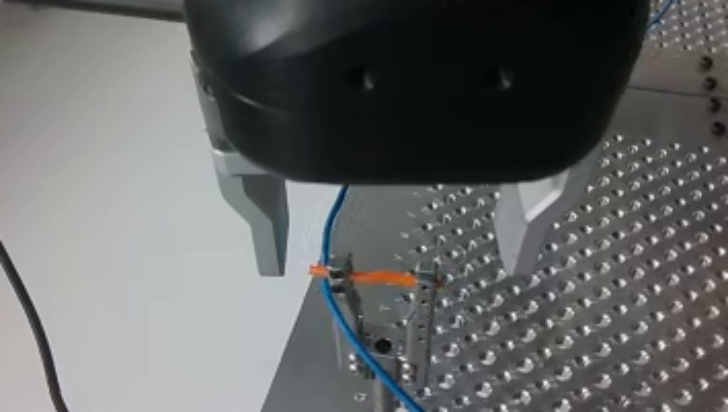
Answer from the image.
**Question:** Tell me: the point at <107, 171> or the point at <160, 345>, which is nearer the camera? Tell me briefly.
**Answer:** The point at <160, 345> is nearer the lens.

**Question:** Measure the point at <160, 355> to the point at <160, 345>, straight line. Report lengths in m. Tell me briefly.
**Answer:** 0.02m

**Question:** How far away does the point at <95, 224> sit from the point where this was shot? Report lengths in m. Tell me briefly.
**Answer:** Depth: 1.36m.

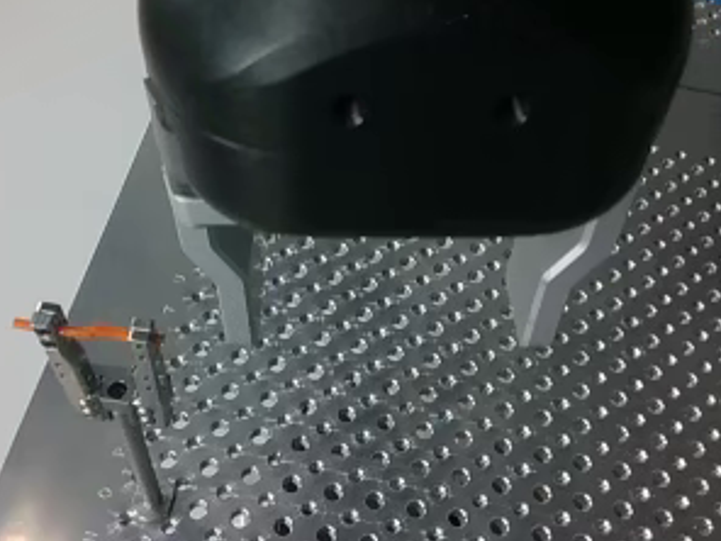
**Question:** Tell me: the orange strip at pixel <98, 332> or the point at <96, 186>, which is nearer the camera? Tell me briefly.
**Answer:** The orange strip at pixel <98, 332> is nearer the lens.

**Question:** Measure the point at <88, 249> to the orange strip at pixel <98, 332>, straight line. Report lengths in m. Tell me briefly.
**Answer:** 0.23m

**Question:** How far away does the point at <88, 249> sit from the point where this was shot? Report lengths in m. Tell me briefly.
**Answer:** Depth: 0.42m.

